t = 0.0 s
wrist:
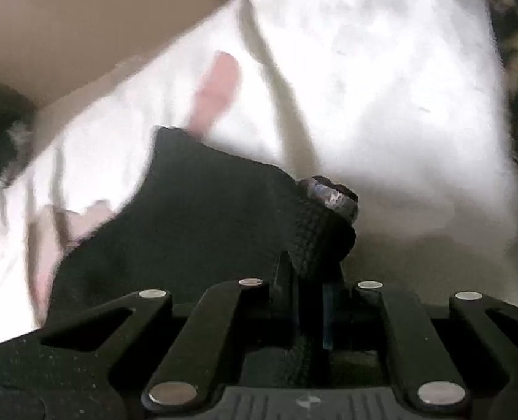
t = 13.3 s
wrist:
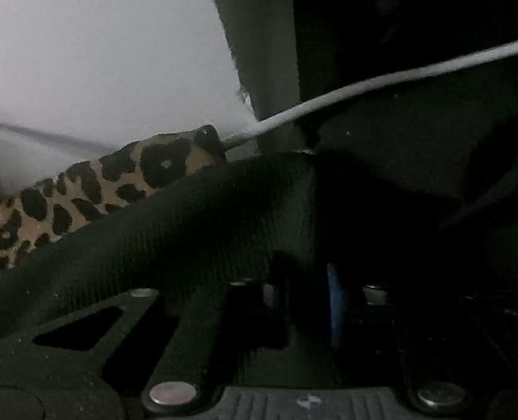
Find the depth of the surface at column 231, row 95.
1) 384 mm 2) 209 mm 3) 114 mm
2
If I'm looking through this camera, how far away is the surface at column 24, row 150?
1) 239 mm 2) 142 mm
1
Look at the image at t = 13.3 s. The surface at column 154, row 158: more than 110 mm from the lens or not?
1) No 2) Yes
2
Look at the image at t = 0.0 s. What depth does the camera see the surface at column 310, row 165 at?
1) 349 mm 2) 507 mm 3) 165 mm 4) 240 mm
4
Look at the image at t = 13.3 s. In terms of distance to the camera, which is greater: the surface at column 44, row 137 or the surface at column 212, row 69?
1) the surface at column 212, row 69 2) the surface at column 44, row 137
2
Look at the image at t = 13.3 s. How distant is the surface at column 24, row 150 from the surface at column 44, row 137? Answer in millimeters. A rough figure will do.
20 mm
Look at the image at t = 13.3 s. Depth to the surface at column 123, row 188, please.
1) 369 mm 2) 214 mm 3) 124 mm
2
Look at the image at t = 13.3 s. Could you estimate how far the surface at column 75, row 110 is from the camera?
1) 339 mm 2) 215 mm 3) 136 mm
2
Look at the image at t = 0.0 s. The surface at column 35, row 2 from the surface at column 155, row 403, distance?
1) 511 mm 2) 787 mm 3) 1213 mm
1
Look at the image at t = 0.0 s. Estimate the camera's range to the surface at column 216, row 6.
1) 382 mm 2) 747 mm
1
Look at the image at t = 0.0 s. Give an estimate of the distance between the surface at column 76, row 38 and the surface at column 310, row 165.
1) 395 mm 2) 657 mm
1
